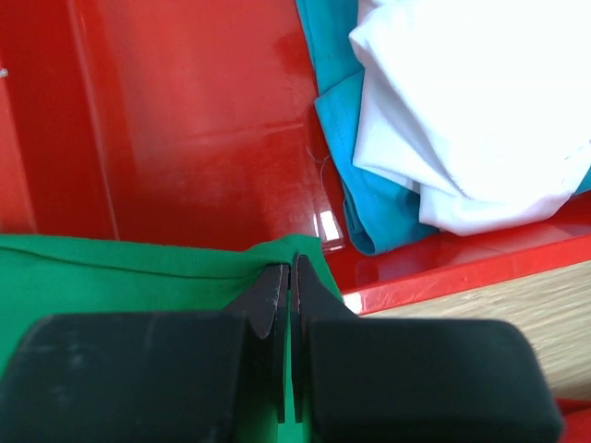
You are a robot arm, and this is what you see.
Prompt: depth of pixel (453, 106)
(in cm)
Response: 17.5 centimetres from the camera.

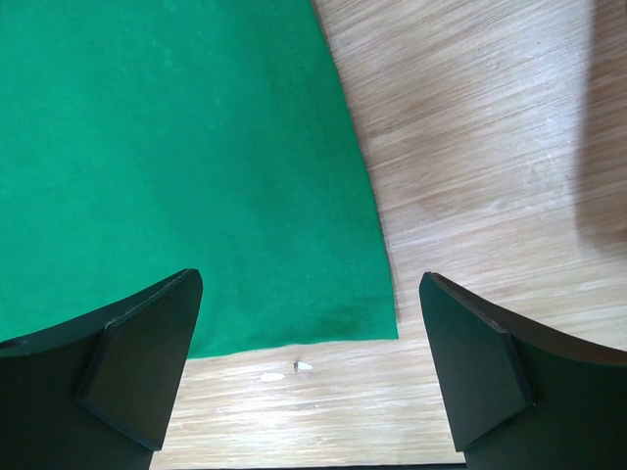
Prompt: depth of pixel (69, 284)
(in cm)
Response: 27.0 centimetres from the camera.

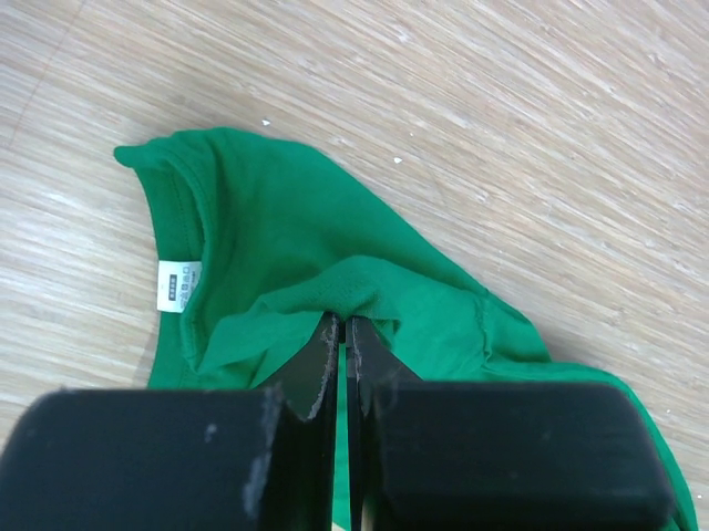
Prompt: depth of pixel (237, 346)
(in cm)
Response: 24.8 centimetres from the camera.

